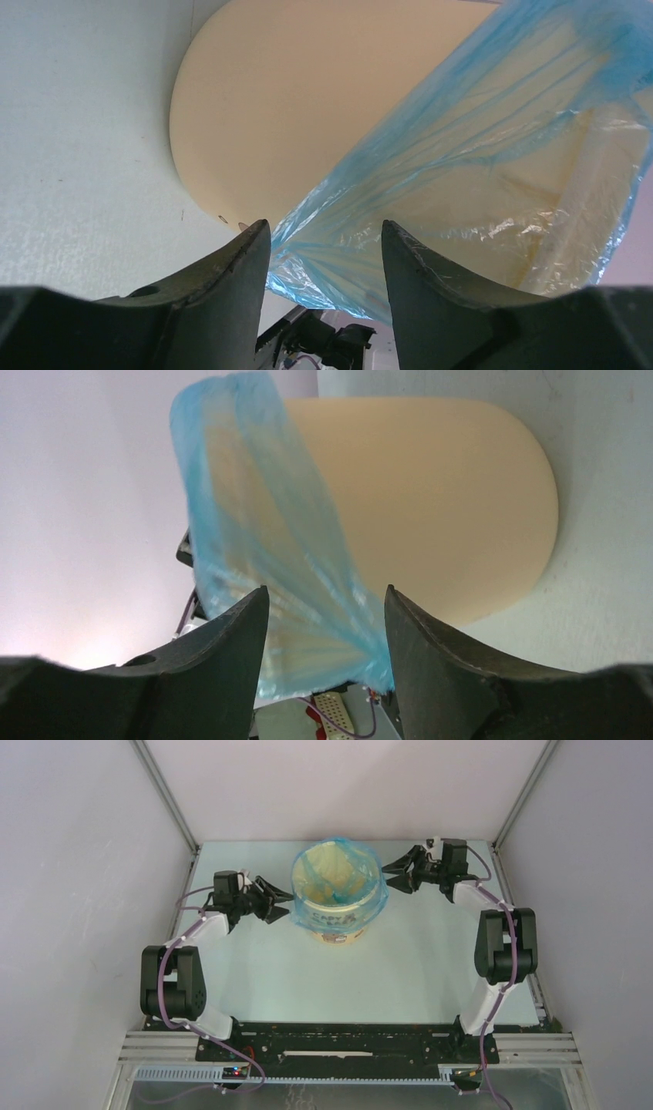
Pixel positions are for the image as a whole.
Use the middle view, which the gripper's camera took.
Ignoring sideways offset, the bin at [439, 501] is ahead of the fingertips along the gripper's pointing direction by 7.7 cm.
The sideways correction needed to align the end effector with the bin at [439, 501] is 7.1 cm to the right.
